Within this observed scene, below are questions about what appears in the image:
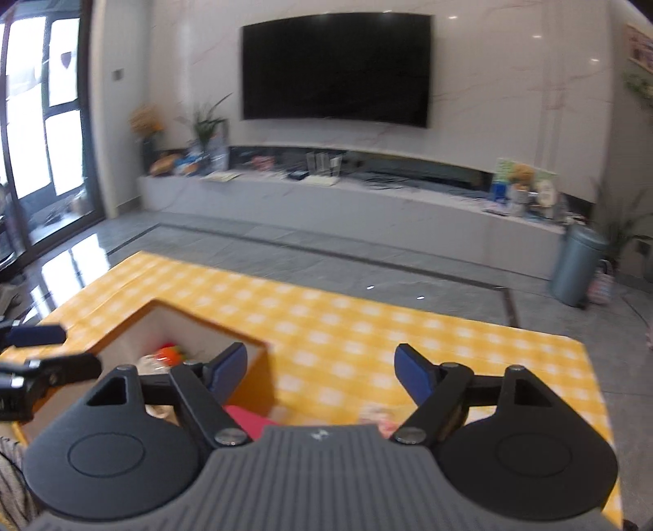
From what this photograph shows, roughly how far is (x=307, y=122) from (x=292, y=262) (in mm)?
939

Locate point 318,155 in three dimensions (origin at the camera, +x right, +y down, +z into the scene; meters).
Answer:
(-0.020, -0.772, 1.836)

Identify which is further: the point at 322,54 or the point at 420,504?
the point at 322,54

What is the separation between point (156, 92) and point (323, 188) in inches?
73.23

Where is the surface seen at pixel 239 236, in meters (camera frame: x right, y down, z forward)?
(-0.510, -0.253, 1.852)

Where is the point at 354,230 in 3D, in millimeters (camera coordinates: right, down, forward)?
(190, -272, 1766)

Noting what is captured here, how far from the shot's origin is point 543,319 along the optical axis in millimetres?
1153

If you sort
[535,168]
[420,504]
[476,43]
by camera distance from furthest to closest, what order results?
1. [535,168]
2. [476,43]
3. [420,504]

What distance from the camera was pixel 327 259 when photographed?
1601 millimetres

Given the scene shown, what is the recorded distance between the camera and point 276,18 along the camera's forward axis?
145.9 centimetres

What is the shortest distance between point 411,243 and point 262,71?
56.00 inches

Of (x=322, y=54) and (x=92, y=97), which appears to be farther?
(x=92, y=97)

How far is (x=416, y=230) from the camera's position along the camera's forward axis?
1625 mm

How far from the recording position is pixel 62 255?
172.5cm

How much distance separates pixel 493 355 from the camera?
0.463 m

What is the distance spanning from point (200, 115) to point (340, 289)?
176.1 centimetres

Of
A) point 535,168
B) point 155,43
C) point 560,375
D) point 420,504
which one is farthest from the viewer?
point 155,43

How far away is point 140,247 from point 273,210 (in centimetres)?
93.0

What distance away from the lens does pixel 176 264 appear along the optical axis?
28.21 inches

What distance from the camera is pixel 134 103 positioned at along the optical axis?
2031 millimetres

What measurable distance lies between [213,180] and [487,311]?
1.842 meters

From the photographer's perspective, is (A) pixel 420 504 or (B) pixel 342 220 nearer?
(A) pixel 420 504

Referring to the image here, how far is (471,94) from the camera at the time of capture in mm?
1343
